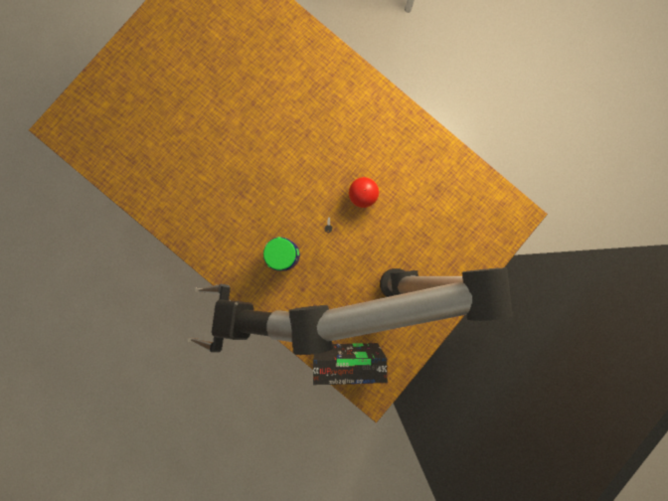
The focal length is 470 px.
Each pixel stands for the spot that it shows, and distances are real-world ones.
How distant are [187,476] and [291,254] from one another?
4.211ft

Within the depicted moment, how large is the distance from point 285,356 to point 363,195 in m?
0.973

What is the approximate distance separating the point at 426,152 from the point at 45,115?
1025 millimetres

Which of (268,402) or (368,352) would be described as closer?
(368,352)

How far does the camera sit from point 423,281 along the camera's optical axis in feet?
2.932

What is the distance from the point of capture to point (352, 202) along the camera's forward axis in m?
1.243

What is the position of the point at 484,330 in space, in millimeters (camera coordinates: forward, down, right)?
(1554, 265, 499)

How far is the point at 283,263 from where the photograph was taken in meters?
1.153

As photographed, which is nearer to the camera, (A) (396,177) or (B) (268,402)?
(A) (396,177)

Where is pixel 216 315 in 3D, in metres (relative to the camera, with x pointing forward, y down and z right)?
(0.836, 0.114, -0.205)

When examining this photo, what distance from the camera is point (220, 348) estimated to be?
2.817 ft

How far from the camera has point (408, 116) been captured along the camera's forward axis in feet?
4.227

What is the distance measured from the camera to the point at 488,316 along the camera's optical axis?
64.7 centimetres

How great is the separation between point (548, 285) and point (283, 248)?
789 millimetres

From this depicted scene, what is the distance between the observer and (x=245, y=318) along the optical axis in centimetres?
81.0

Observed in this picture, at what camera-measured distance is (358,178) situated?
123.5cm

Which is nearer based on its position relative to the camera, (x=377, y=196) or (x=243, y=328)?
(x=243, y=328)

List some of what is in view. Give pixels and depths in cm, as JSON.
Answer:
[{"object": "jar", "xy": [281, 253], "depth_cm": 115.3}, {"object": "box", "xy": [351, 365], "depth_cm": 105.0}]
